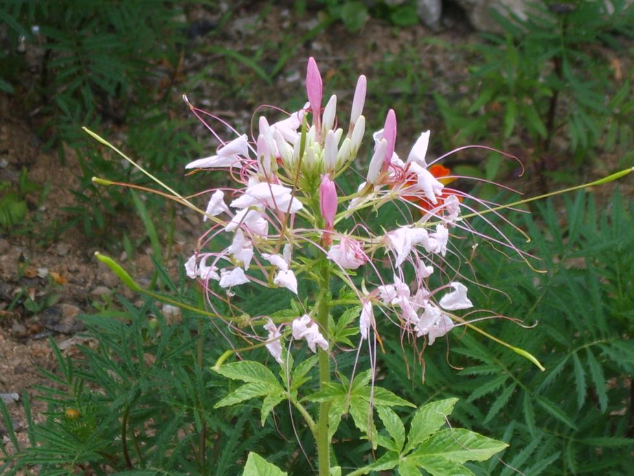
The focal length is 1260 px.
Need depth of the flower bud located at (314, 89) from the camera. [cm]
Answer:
About 62.1cm.
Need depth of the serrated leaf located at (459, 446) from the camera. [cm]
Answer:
About 64.5cm.
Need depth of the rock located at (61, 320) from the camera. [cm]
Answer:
About 110.0cm.
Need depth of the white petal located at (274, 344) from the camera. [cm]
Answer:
About 61.9cm.
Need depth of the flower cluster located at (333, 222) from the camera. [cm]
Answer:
About 59.6cm.
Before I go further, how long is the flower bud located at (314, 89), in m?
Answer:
About 0.033m.
